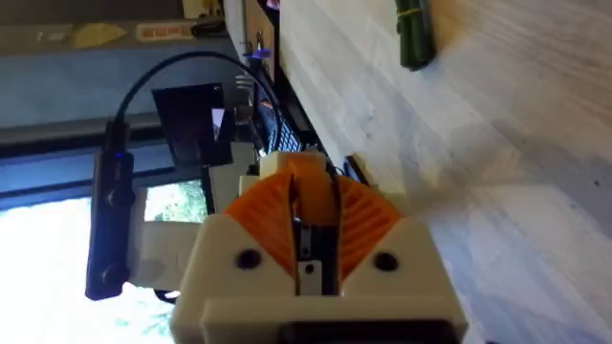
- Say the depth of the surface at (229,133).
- 218 centimeters.
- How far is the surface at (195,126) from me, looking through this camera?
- Depth: 208 centimeters.
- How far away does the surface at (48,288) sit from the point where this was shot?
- It's roughly 239 centimeters from the lens.
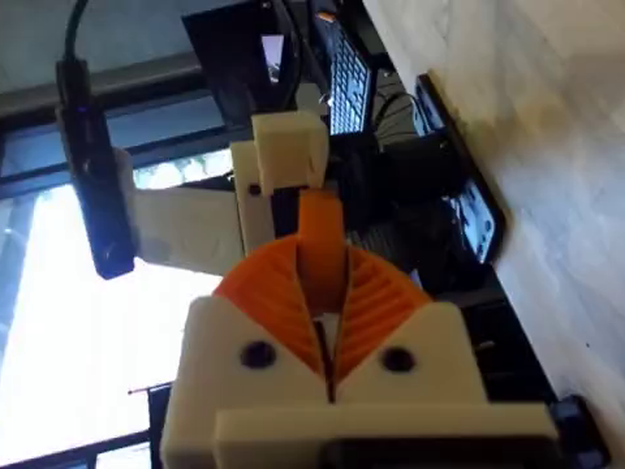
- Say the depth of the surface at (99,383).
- 253 centimeters.
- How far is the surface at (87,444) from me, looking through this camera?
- Depth: 233 centimeters.
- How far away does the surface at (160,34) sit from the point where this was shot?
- It's roughly 324 centimeters from the lens.
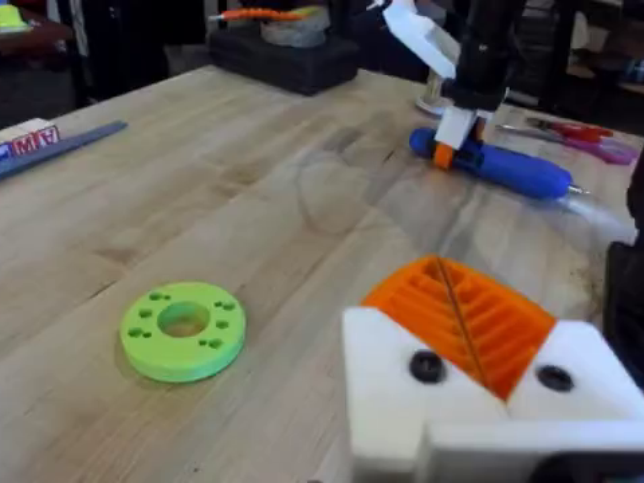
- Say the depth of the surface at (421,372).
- 11 centimeters.
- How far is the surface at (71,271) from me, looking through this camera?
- Depth: 42 centimeters.
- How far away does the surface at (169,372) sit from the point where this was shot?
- It's roughly 33 centimeters from the lens.
